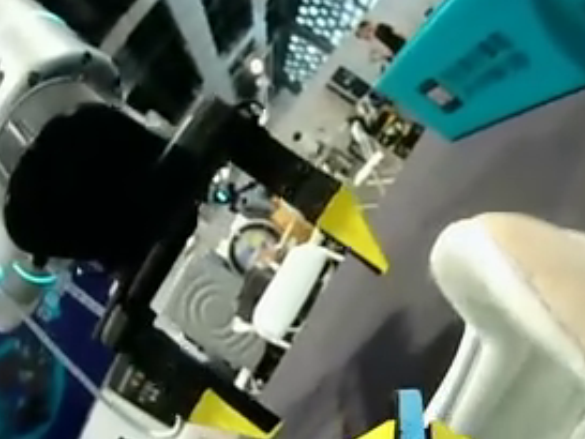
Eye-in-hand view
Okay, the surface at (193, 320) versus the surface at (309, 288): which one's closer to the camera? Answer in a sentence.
Comparing how far the surface at (193, 320) and the surface at (309, 288) are from the camera, the nearer is the surface at (309, 288).
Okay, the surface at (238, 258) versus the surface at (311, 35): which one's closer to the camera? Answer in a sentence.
Comparing how far the surface at (238, 258) and the surface at (311, 35) are from the camera, the nearer is the surface at (238, 258).
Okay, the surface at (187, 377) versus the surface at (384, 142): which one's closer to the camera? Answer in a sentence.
Comparing how far the surface at (187, 377) and the surface at (384, 142) are from the camera, the nearer is the surface at (187, 377).
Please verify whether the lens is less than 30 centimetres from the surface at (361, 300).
No
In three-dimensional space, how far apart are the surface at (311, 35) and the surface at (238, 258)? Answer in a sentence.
The estimated distance from the surface at (238, 258) to the surface at (311, 35) is 552 centimetres.
